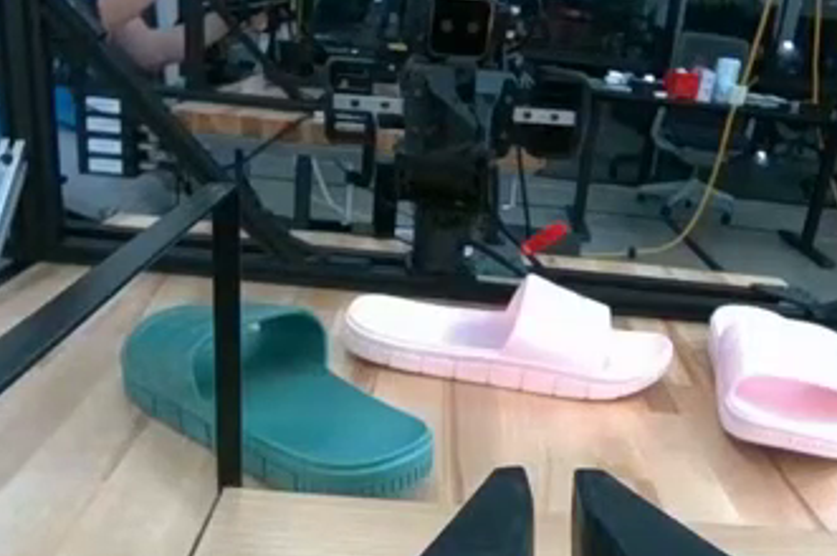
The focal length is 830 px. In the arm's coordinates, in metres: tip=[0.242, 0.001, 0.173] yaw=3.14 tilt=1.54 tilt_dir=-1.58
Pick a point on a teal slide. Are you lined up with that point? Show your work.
Teal slide: pixel (329, 443)
Spot straight below the gripper: below the picture
Error right in the picture ~ -0.079 m
Error up in the picture ~ 0.303 m
Picture right, in the arm's axes = (cos(yaw), sin(yaw)) = (cos(3.14), sin(3.14)) = (-1.000, 0.002)
Picture up, in the arm's axes = (-sin(yaw), cos(yaw)) = (-0.002, -1.000)
Move = error right * picture right + error up * picture up = -0.079 * (-1.000, 0.002) + 0.303 * (-0.002, -1.000) = (0.078, -0.303) m
New position = tip + move = (0.242, 0.001) + (0.078, -0.303) = (0.320, -0.302) m
Length of the move = sqrt(0.078**2 + (-0.303)**2) = 0.313 m
Lined up (within 0.02 m)? 0.313 >= 0.02, so no
